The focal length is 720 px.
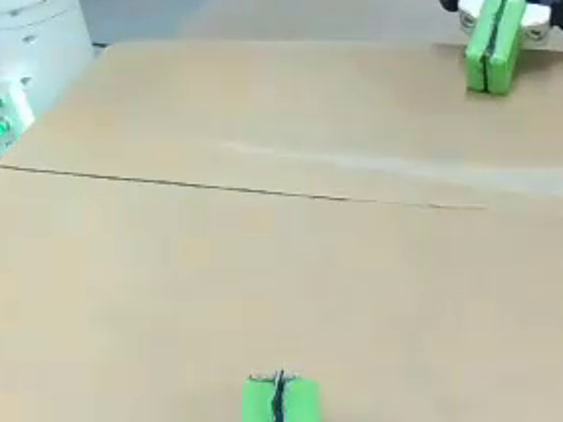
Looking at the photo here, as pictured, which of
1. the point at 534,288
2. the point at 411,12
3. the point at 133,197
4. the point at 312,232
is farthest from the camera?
the point at 411,12

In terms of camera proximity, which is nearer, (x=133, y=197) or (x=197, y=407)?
(x=197, y=407)

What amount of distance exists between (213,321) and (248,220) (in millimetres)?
45

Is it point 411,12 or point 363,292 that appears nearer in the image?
point 363,292

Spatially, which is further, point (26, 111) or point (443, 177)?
point (26, 111)

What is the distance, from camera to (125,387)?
0.179 meters

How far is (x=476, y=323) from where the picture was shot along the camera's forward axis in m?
0.186

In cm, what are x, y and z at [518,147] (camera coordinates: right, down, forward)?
(8.5, -2.3, 24.8)

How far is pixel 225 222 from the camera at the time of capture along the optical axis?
0.754 feet

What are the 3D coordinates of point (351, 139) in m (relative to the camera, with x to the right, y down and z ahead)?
(0.026, -0.026, 0.264)

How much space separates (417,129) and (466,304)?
9.2 cm

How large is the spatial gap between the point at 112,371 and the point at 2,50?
60.1cm

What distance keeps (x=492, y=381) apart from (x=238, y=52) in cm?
21.5

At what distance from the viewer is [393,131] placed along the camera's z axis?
0.265 meters

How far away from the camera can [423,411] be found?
16.5 cm

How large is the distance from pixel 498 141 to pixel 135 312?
0.142 metres

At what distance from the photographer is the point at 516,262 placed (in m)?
0.203

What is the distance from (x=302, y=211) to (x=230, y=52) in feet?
0.434

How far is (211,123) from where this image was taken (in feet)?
0.930

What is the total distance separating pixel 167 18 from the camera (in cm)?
294.7

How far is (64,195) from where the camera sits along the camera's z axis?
0.836ft

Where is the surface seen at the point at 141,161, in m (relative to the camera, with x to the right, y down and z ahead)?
(-0.053, -0.019, 0.267)

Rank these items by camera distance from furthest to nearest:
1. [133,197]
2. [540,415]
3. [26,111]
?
[26,111] → [133,197] → [540,415]
